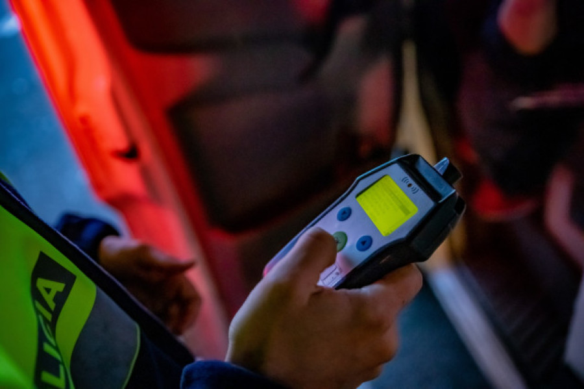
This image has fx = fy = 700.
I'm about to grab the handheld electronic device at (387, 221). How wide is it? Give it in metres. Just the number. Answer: 0.067
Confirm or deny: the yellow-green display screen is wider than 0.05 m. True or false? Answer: False.
